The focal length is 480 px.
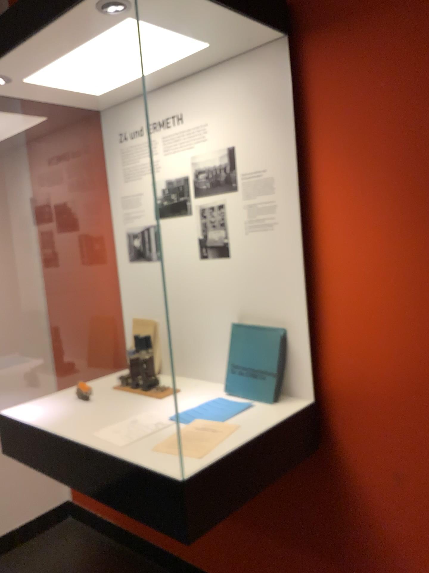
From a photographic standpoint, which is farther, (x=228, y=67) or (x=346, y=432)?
(x=228, y=67)

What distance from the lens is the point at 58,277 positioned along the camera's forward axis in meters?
2.42

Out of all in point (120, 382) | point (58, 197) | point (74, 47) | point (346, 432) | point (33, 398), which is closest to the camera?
point (74, 47)

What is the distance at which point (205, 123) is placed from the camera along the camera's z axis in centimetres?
165

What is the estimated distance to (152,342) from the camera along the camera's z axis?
194cm

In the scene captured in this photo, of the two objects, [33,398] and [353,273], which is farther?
[33,398]

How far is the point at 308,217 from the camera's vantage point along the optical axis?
1446 mm

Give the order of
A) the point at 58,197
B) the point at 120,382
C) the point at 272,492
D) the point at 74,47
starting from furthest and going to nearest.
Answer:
the point at 58,197 > the point at 120,382 > the point at 272,492 > the point at 74,47

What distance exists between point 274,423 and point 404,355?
396 millimetres

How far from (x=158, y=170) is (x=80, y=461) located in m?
1.05

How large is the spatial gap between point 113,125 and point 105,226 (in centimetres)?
43

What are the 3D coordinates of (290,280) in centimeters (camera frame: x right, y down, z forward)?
(24, 0, 149)

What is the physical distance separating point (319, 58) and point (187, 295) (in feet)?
2.97

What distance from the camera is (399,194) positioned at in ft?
4.14

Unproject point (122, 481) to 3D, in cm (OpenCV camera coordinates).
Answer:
(-22, 50, 120)

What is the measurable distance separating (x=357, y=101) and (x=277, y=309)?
2.13ft

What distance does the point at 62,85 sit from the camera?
234cm

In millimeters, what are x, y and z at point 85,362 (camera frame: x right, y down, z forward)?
(-632, 404, 2379)

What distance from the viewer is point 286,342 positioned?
153cm

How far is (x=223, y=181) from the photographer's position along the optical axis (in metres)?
1.63

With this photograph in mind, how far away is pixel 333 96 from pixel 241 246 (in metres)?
0.54

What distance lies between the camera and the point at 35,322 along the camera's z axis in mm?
2469
